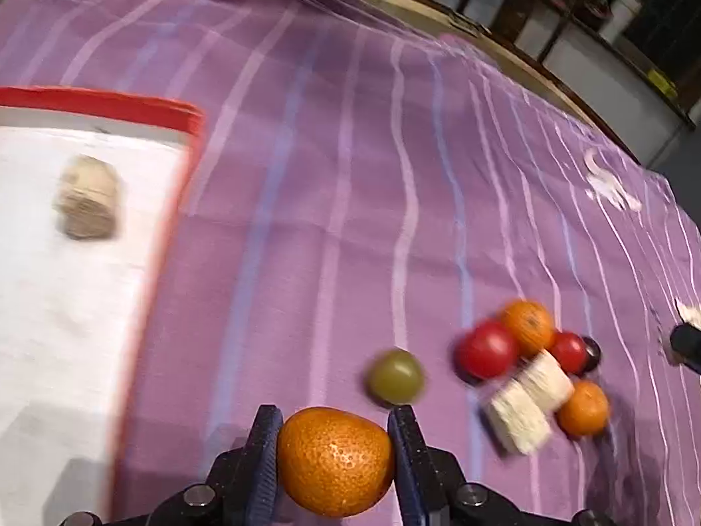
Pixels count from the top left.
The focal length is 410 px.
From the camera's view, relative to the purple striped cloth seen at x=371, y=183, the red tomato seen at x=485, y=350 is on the right.
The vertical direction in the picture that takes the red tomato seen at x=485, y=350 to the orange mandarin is down.
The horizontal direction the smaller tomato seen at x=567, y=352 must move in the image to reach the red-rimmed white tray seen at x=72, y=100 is left.
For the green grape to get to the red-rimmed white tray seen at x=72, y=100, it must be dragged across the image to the left.
